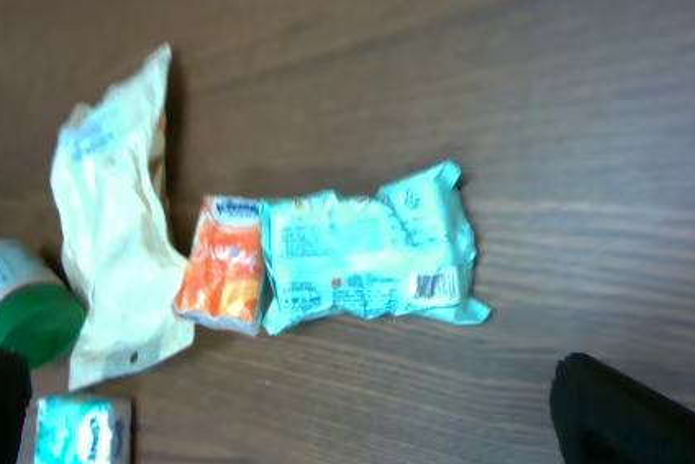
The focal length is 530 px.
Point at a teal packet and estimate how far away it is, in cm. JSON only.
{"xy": [367, 256], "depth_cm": 28.4}
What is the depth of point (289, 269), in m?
0.294
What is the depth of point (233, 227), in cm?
30.6
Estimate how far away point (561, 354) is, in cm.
25.5
